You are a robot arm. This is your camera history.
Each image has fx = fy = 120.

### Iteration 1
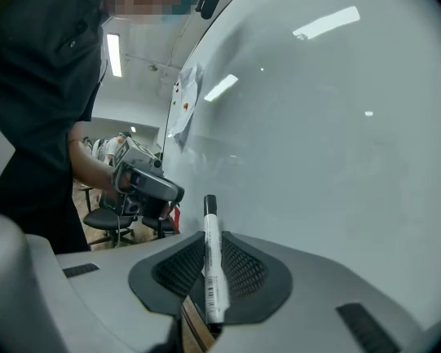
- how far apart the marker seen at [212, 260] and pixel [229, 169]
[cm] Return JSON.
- {"estimate_cm": 12.9}

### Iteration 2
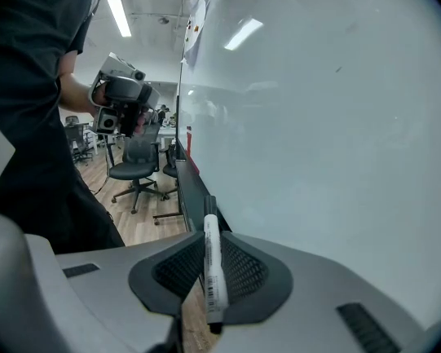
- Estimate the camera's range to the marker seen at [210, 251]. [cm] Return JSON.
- {"estimate_cm": 10.5}
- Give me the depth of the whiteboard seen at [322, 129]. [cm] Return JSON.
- {"estimate_cm": 5.7}
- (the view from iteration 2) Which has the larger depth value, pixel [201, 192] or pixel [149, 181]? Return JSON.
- {"estimate": "pixel [149, 181]"}
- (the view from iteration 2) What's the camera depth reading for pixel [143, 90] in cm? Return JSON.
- {"estimate_cm": 11.9}
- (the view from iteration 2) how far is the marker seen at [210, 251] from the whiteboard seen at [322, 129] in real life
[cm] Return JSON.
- {"estimate_cm": 12.8}
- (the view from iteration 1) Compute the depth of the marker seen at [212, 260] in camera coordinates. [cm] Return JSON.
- {"estimate_cm": 10.1}
